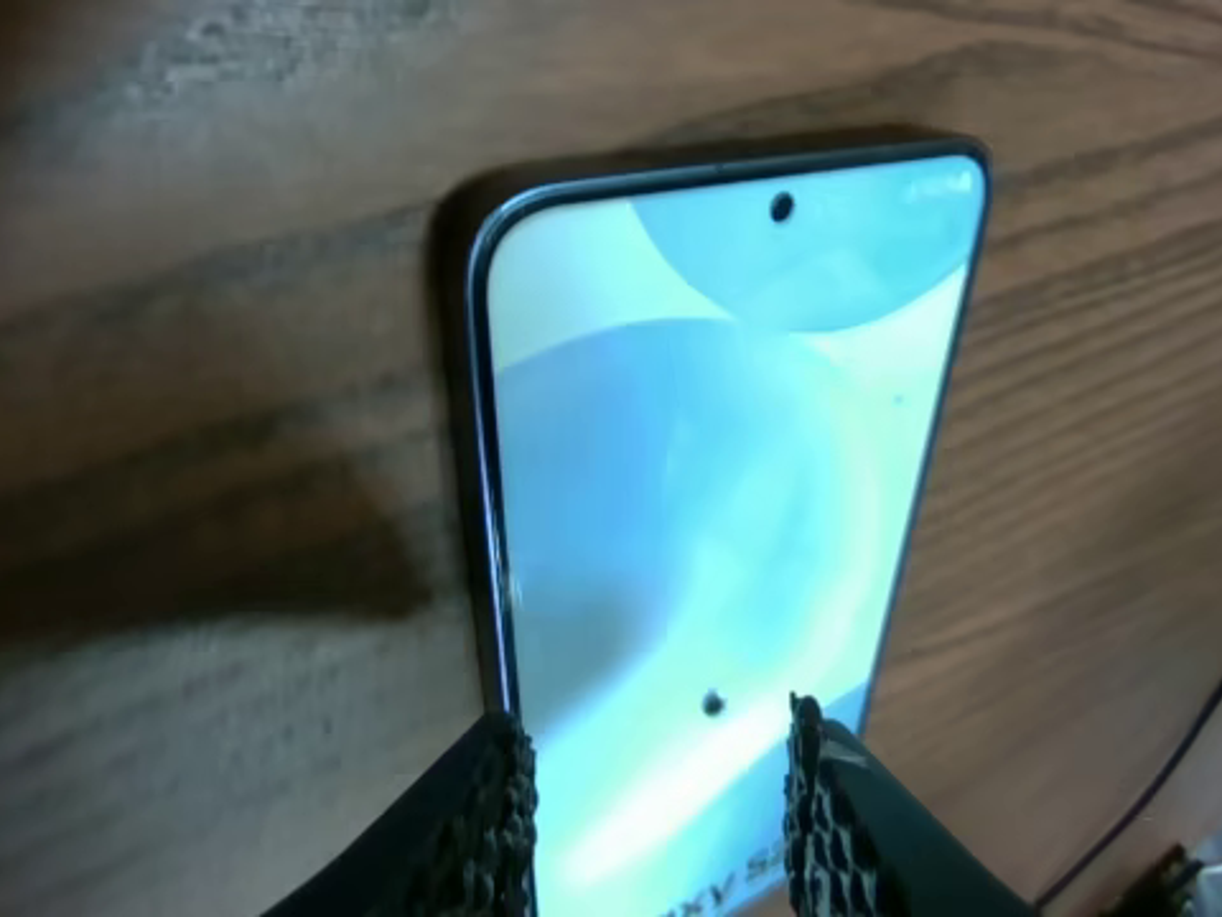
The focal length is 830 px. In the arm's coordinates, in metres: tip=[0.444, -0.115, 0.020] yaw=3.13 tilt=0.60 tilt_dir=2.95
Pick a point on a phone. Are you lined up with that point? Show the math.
Phone: at (703, 306)
Spot straight below the gripper: (577, 647)
Offset right in the image ~ 0.018 m
Offset up in the image ~ 0.044 m
Image right, in the arm's axes = (cos(yaw), sin(yaw)) = (cos(3.13), sin(3.13)) = (-1.000, 0.012)
Image up, in the arm's axes = (-sin(yaw), cos(yaw)) = (-0.012, -1.000)
Move = offset right * image right + offset up * image up = 0.018 * (-1.000, 0.012) + 0.044 * (-0.012, -1.000) = (-0.019, -0.044) m
New position = tip + move = (0.444, -0.115) + (-0.019, -0.044) = (0.425, -0.159) m
Length of the move = sqrt((-0.019)**2 + (-0.044)**2) = 0.048 m
Lined up (within 0.02 m)? 0.048 >= 0.02, so no
